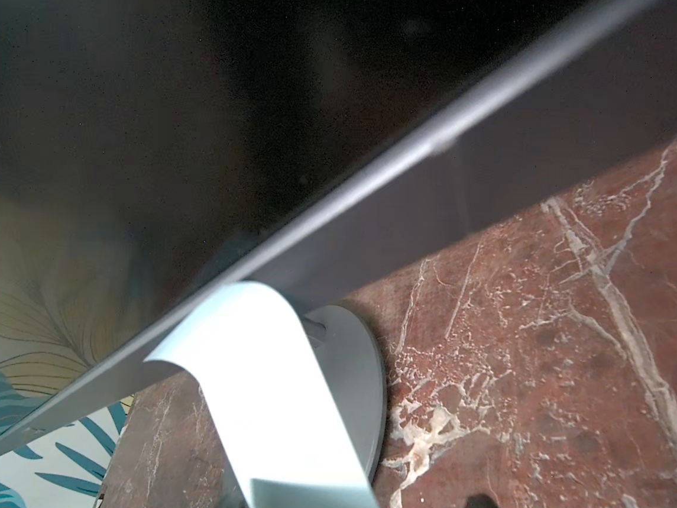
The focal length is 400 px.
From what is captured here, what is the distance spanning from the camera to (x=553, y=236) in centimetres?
23.3

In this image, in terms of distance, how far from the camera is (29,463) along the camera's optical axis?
650mm

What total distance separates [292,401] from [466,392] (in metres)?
0.181

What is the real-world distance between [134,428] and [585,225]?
700 mm

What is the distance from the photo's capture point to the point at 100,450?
0.719m

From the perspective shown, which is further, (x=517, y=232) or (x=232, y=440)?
(x=517, y=232)

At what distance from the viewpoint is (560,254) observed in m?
0.225

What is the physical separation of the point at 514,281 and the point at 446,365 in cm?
6.4

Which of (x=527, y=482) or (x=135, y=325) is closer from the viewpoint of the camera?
(x=135, y=325)

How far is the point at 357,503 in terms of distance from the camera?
2.76 inches

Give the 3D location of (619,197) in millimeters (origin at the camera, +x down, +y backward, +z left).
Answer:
(-28, -215, -154)

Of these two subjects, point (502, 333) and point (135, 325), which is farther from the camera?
point (502, 333)

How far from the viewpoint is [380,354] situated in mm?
283

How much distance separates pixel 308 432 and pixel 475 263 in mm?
220

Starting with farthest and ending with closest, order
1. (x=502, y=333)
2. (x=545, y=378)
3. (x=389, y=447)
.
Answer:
(x=389, y=447)
(x=502, y=333)
(x=545, y=378)

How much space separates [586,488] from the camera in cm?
16.3

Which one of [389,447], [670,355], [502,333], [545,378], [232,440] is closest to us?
[232,440]

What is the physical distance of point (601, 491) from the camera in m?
0.159

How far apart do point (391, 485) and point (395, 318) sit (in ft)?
0.363

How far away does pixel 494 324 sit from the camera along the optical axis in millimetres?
236

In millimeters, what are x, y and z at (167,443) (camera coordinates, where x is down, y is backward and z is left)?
(237, -521, 227)

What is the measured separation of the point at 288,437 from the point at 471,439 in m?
0.169

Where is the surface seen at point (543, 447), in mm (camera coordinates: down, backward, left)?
(88, -184, -100)
